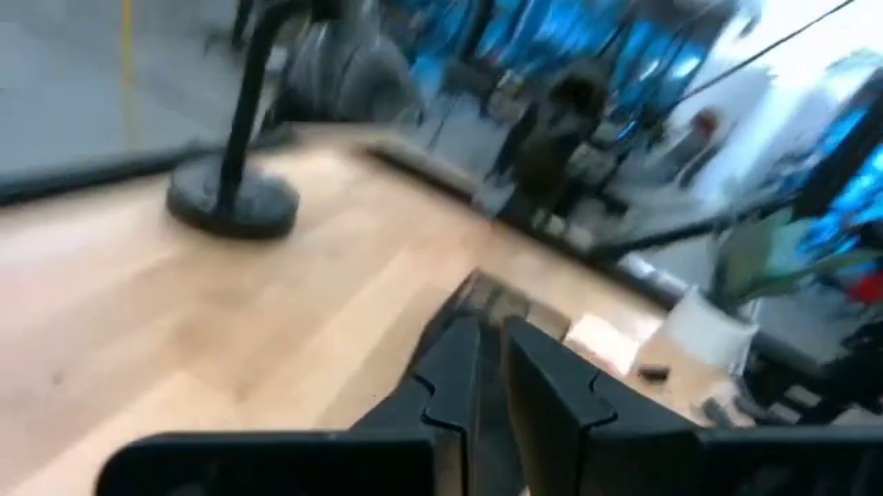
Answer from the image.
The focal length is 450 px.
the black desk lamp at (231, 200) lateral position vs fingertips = Left 225 mm
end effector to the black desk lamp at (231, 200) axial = 338 mm
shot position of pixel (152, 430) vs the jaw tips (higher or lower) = Lower
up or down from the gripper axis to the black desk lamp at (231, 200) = Down
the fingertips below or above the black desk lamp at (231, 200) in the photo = Below
